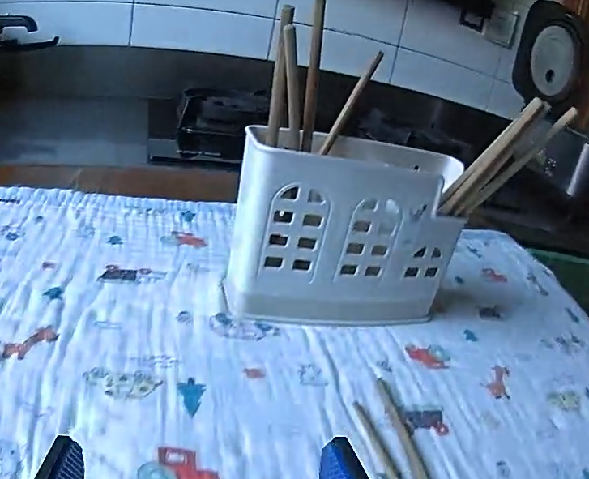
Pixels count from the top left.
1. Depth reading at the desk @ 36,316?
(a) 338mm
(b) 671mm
a
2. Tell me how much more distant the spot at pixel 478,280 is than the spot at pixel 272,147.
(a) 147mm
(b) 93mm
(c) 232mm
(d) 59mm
c
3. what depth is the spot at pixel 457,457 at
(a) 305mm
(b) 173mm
a
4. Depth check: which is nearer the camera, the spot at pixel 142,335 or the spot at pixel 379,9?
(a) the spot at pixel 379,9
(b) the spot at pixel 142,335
b
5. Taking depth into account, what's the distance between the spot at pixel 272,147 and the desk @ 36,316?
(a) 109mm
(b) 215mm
b
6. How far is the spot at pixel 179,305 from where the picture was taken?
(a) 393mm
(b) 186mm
a
